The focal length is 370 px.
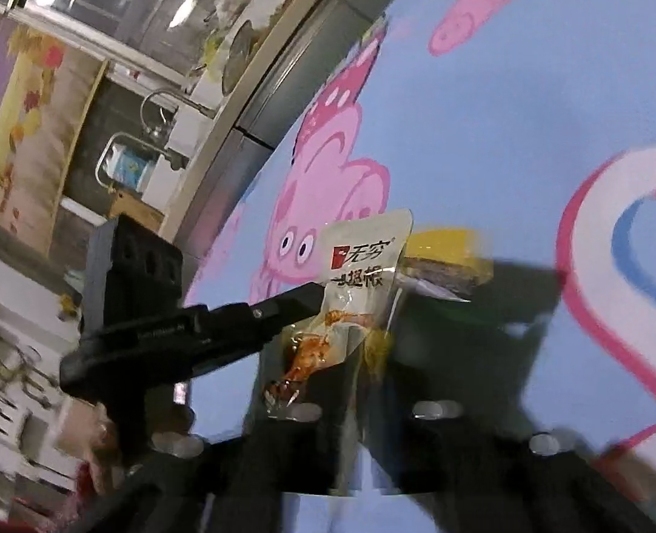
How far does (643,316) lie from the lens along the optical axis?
7.5 centimetres

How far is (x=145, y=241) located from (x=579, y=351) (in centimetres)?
26.0

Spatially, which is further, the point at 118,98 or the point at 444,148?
the point at 118,98

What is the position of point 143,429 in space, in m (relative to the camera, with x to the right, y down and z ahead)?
(-0.119, 0.104, 0.202)

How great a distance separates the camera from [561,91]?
0.401 ft

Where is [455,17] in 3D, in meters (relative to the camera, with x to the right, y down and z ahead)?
(0.092, -0.187, 0.223)

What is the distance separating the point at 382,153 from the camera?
24.4 cm

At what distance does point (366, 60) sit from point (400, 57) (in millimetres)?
103

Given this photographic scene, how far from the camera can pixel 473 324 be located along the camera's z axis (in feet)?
0.44

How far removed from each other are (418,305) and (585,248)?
0.08 metres

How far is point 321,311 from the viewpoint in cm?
20.9

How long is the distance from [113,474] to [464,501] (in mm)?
255

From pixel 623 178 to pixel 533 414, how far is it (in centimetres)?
8.2

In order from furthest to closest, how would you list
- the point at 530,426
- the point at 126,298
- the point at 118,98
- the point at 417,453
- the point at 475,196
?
the point at 118,98 > the point at 126,298 > the point at 475,196 > the point at 530,426 > the point at 417,453

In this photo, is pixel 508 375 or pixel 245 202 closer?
pixel 508 375

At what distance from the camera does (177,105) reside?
4.443 feet

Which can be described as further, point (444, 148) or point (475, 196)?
point (444, 148)

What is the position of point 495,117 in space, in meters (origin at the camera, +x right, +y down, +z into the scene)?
(0.079, -0.071, 0.156)

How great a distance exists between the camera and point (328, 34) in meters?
0.74

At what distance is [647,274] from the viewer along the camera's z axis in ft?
0.25

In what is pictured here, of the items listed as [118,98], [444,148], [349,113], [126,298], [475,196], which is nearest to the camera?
[475,196]

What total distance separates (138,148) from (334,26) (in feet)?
3.53

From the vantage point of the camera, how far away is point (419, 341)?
6.14 inches
